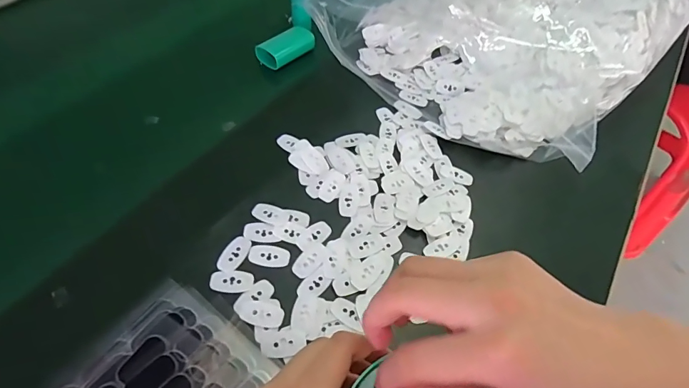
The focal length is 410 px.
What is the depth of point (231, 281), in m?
0.300
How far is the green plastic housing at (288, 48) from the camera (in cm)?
48.0
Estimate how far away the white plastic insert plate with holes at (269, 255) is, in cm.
31.7
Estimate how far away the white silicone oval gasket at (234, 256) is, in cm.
31.4
